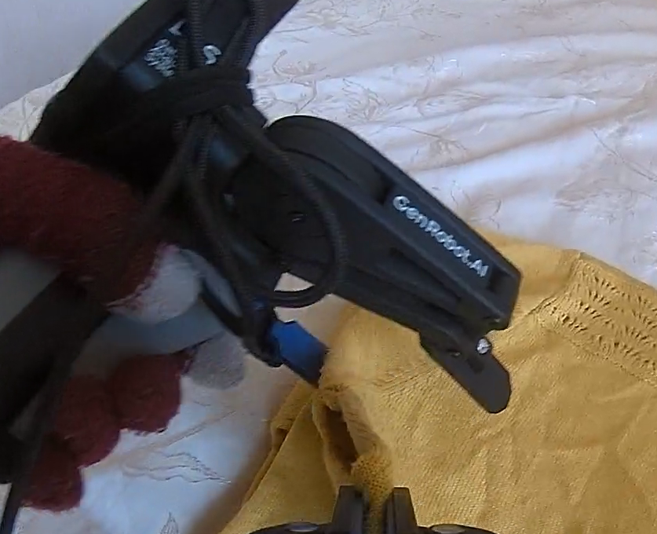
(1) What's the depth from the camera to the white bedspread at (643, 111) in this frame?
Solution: 45.9 cm
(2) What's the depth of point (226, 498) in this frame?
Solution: 24.3 cm
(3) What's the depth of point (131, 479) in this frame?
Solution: 25.3 cm
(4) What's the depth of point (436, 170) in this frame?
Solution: 40.5 cm
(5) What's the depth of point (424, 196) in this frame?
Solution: 14.9 cm
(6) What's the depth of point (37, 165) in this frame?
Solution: 11.7 cm
